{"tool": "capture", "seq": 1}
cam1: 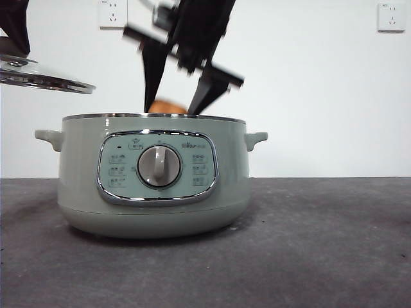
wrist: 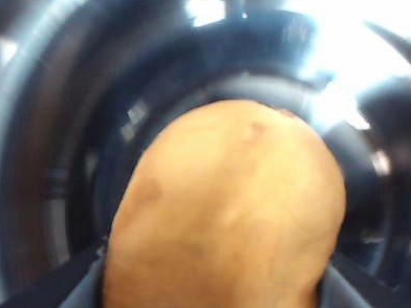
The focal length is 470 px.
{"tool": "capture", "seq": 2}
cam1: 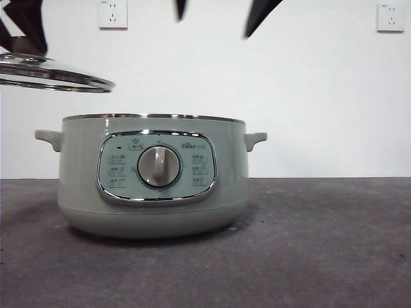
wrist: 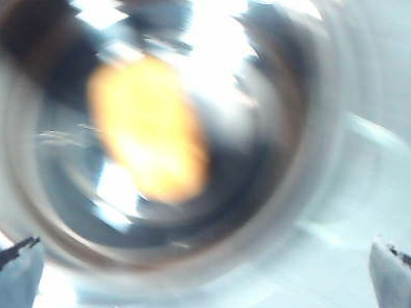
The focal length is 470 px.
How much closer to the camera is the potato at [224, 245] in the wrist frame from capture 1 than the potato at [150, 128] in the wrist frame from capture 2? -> 17.8 centimetres
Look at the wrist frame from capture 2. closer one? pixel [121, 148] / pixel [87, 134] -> Pixel [121, 148]
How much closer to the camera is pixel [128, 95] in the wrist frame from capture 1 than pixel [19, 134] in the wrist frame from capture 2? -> 15.8 centimetres
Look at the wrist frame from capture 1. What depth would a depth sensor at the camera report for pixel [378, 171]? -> 19.2 centimetres
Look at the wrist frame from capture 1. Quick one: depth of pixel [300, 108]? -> 19.4 centimetres
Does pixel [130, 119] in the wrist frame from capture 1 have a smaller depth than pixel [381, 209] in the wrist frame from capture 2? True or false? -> True
